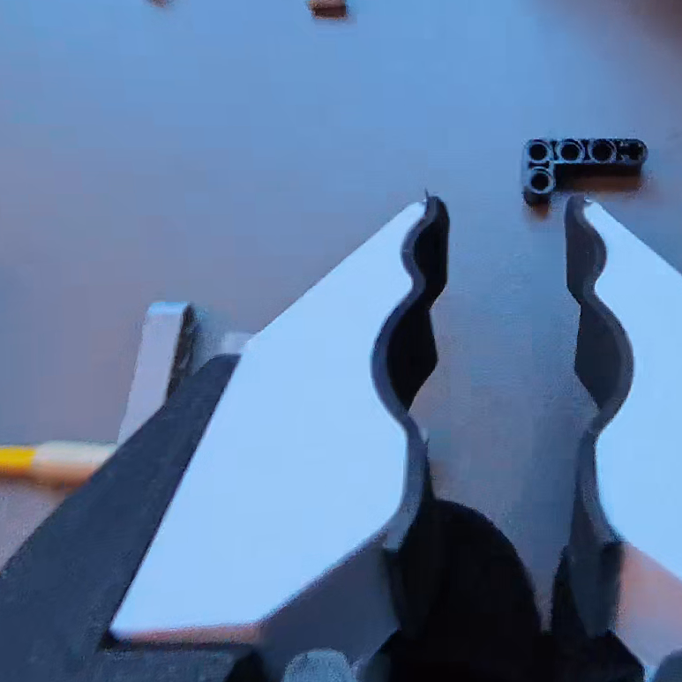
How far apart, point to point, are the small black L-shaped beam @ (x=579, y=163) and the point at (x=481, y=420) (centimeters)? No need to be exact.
7
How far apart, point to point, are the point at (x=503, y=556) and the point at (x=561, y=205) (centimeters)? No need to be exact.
8
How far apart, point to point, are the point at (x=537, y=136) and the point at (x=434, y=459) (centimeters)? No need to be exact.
9
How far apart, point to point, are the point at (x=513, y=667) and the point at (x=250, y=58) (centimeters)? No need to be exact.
16
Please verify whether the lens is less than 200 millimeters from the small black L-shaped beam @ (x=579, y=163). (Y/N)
Y
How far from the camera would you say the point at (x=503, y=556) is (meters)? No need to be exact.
0.15
